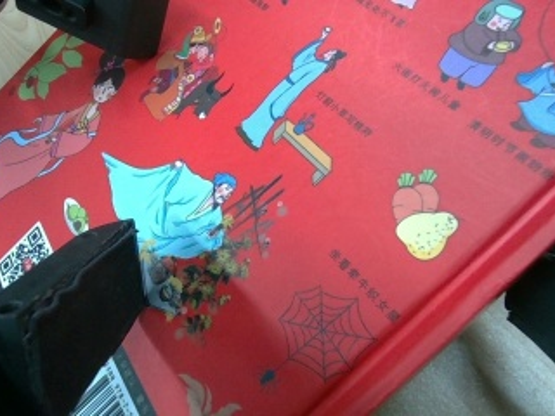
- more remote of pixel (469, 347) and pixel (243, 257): Pixel (469, 347).
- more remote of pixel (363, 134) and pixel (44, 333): Pixel (363, 134).
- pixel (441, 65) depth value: 3.1 in.
